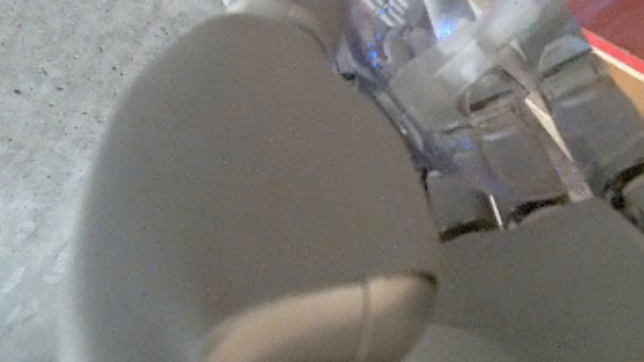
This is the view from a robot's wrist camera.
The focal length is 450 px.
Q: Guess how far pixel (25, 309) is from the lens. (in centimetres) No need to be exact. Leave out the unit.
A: 115
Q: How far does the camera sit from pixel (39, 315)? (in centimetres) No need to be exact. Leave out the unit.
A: 119
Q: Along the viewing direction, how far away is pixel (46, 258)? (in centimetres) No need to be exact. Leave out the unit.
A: 109
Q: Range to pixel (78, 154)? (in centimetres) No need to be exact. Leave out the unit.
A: 96
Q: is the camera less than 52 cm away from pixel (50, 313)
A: no
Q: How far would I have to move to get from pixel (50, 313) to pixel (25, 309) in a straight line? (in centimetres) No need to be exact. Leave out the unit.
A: 6
